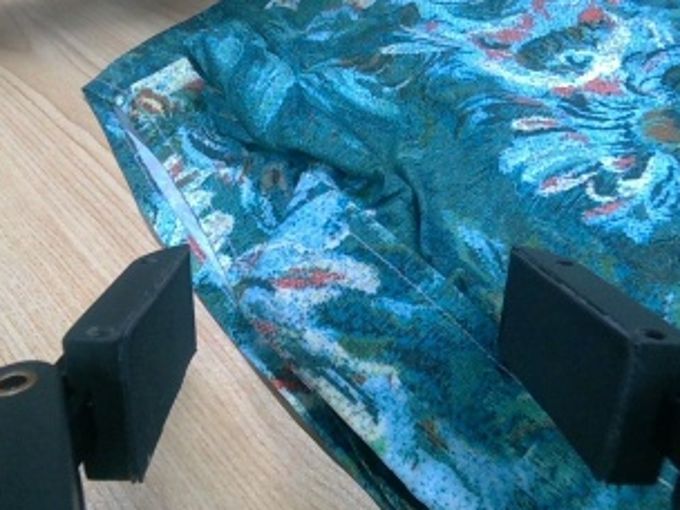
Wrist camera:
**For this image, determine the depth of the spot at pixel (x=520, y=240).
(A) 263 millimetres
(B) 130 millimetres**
B

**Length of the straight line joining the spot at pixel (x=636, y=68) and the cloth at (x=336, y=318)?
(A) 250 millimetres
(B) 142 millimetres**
B

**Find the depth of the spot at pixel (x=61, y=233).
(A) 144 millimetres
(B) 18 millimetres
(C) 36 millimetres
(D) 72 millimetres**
A

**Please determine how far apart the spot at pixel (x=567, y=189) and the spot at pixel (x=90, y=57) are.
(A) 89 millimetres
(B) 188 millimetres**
B

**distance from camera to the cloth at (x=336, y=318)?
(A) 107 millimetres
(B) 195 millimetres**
A

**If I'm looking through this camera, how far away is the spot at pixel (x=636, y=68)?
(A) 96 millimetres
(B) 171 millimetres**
B

